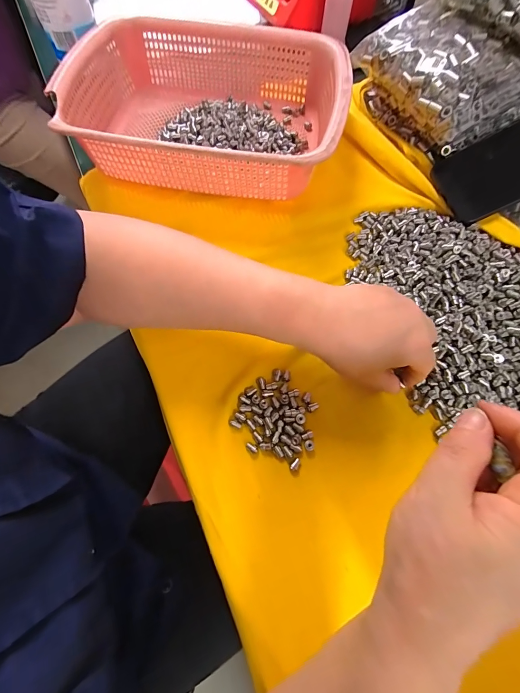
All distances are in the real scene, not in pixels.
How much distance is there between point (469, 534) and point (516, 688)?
0.166 m

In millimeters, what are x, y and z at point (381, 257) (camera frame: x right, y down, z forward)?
(127, -92, 332)

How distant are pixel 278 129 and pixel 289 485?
39.4 cm

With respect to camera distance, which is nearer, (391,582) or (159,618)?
(391,582)

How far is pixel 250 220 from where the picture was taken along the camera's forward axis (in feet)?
1.208

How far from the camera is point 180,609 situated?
13.82 inches

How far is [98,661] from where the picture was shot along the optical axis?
19.5cm

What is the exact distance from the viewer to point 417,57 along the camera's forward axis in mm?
313

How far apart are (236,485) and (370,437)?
0.118 meters

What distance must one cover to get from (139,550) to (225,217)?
0.380m

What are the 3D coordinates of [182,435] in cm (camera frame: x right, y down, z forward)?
(-6.4, 7.4, 26.5)

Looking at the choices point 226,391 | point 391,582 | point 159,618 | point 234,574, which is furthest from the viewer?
point 159,618

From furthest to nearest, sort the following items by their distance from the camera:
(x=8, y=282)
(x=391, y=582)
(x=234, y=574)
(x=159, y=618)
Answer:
(x=159, y=618), (x=234, y=574), (x=8, y=282), (x=391, y=582)

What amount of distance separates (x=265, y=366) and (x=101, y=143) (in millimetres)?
270

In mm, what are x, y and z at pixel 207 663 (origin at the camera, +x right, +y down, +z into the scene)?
(-61, 363, 366)

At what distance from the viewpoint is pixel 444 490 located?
14.4cm

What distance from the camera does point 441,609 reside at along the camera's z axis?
0.129 metres

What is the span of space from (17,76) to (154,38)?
47.2cm

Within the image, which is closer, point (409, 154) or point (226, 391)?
point (226, 391)

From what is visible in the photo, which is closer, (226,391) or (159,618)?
(226,391)

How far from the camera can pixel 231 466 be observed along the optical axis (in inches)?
10.20

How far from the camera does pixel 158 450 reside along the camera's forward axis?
0.501 m

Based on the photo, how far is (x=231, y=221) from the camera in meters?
0.374
